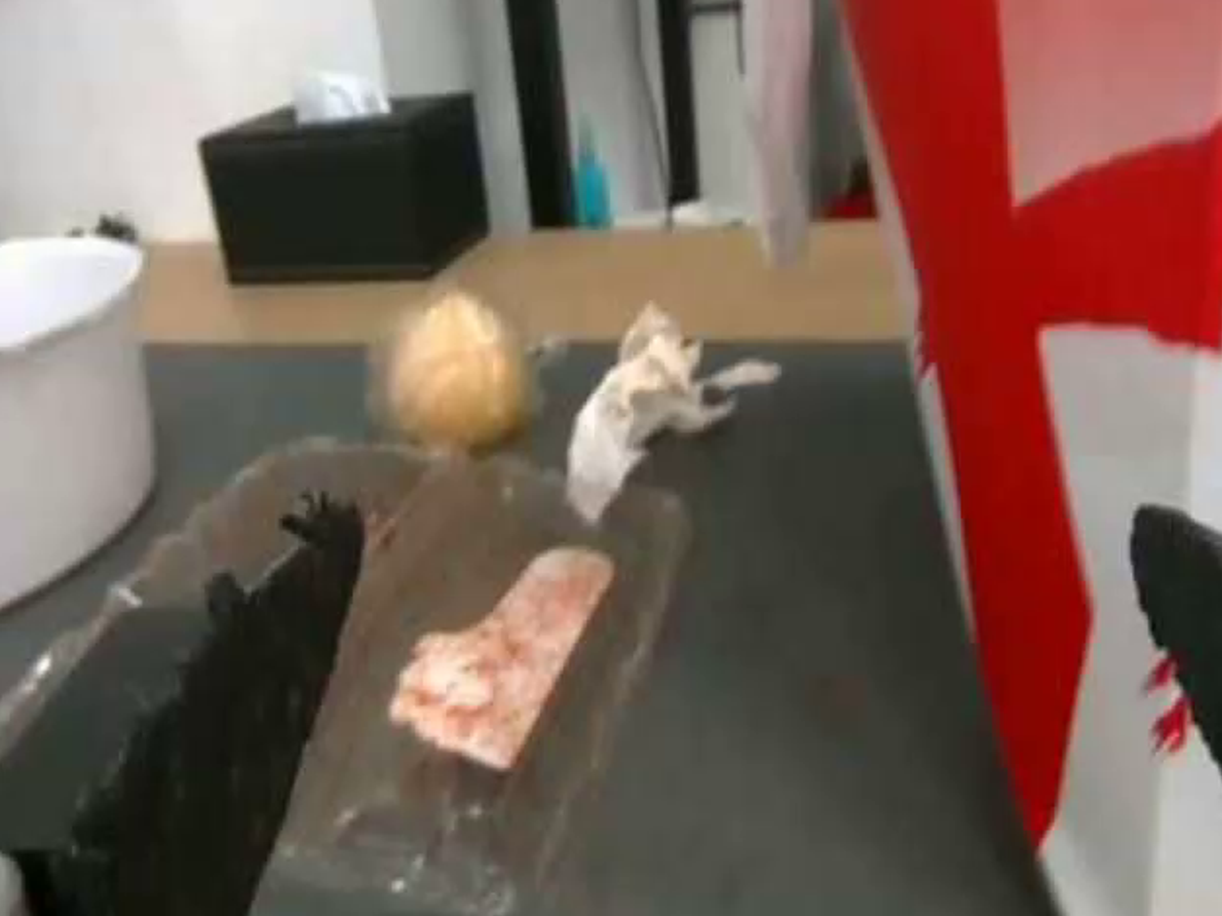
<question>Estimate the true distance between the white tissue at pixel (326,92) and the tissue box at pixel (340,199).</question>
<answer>~8.7 cm.</answer>
